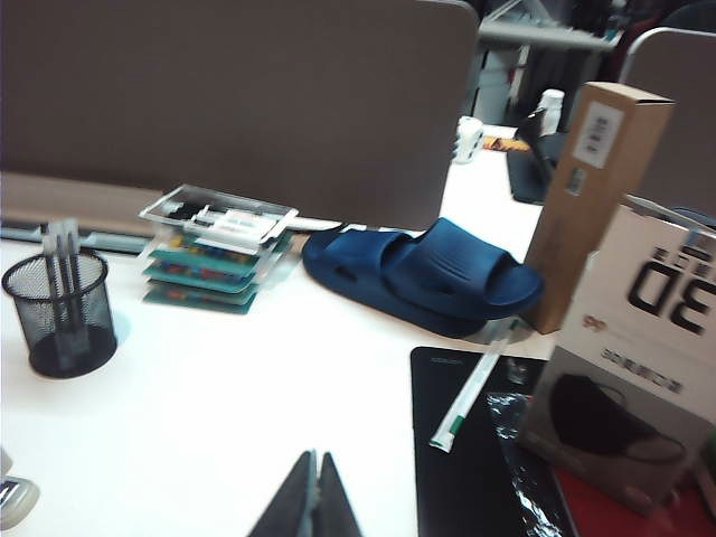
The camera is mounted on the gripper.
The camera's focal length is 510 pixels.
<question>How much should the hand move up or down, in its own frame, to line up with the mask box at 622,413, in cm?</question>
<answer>down: 22.6 centimetres</answer>
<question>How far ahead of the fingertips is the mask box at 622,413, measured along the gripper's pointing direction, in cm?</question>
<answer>about 22.4 centimetres</answer>
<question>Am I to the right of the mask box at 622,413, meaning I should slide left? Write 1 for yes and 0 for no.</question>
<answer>0</answer>
